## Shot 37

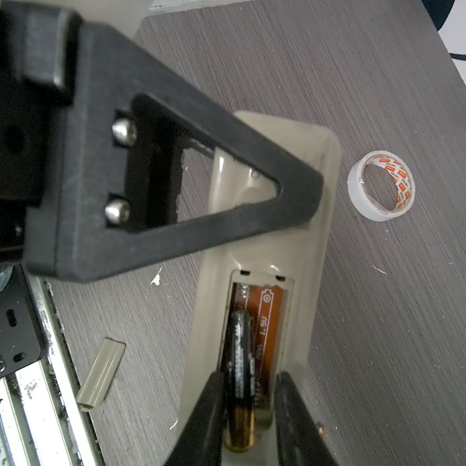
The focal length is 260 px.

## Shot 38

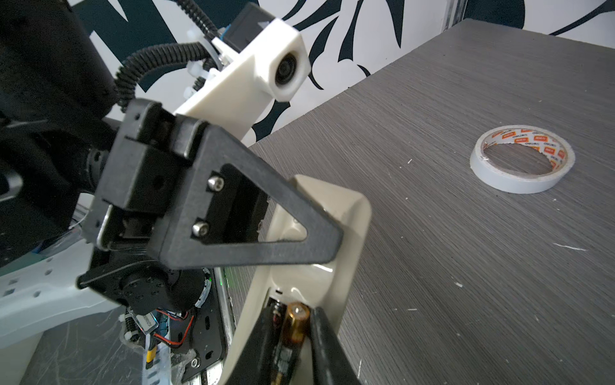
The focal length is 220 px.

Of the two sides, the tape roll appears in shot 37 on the right.
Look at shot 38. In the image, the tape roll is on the right.
